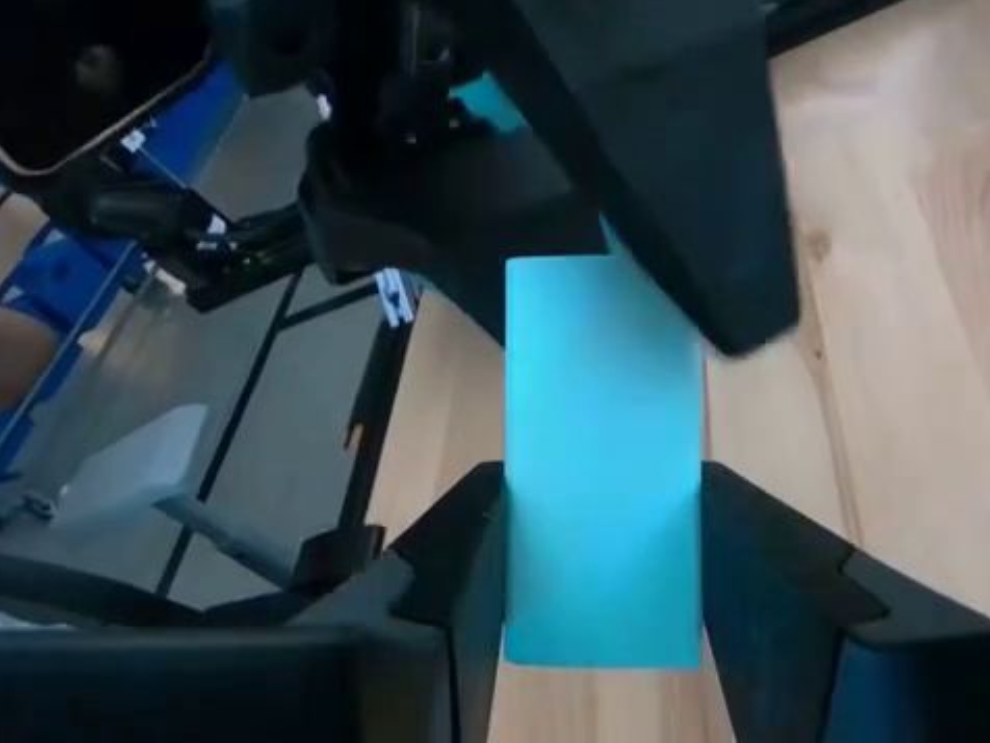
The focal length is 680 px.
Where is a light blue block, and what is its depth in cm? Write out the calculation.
Pixel: (604, 350)
Edges: (604, 257), (604, 667)
Size in the image = 667 − 257 = 410 px
Physical size ≈ 6.0 cm
Distance from the camera = focal length × physical size / size in the image = 680 × 6.0 / 410 = 10.0 cm
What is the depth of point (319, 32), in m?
0.119
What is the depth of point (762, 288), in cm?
8.0
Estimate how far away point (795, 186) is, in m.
0.316
